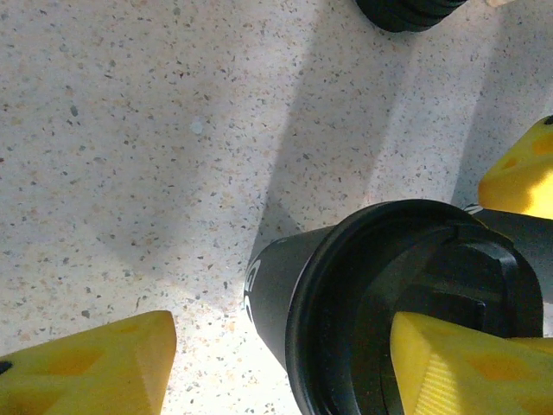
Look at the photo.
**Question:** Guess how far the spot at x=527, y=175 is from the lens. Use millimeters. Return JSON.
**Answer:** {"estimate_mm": 133}

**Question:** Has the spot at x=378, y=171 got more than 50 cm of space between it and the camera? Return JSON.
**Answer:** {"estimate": false}

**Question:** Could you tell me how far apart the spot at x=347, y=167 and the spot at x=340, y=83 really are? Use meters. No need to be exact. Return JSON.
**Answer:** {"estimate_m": 0.06}

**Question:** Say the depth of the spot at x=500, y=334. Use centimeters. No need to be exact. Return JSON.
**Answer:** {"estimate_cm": 10}

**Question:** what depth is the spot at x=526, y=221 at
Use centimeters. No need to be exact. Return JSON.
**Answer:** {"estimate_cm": 20}

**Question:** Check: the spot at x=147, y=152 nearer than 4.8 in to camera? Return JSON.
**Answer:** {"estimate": false}

